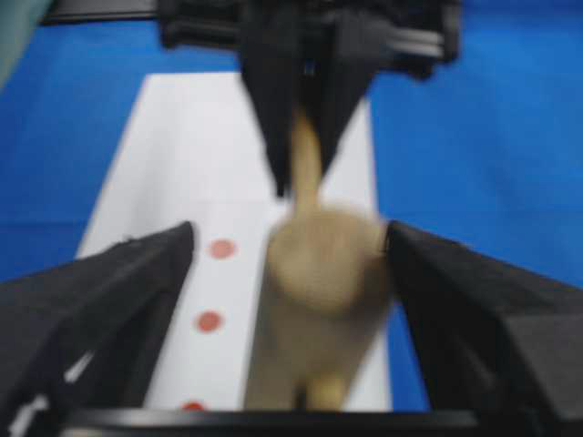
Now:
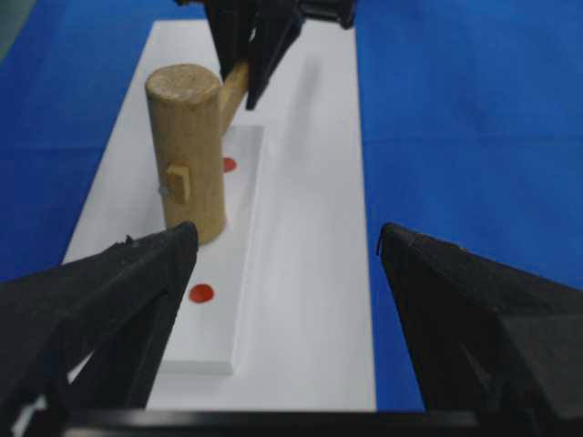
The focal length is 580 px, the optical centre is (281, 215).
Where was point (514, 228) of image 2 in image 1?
hidden
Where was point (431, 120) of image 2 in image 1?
[453, 190]
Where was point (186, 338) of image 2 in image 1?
out of view
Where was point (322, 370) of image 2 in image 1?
out of view
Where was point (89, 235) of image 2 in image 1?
hidden
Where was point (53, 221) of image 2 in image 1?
hidden
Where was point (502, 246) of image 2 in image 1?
hidden
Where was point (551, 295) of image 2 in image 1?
on the gripper
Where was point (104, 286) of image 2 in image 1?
on the gripper
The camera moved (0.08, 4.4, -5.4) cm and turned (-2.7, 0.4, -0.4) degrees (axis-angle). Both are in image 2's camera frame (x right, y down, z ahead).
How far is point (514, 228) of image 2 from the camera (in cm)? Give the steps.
Same point in image 1: hidden, so can't triangulate
Depth by eye ≈ 42.5 cm
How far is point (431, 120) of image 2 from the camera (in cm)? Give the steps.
Same point in image 1: (453, 190)
Lens distortion: small
With the camera's turn undone = (453, 190) rotated by (2.7, -0.4, 0.4) degrees = (449, 164)
Disparity in y = 164 - 120 = 44 px
Pixels from centre = 164 - 215 = -51 px
Depth = (focal length × move down - pixels from centre × move ahead) / disparity = (580 × 4.4 - (-51) × (-5.4)) / 44 = (2552 - 275.4) / 44 = 2276.6 / 44 = 51.7 cm
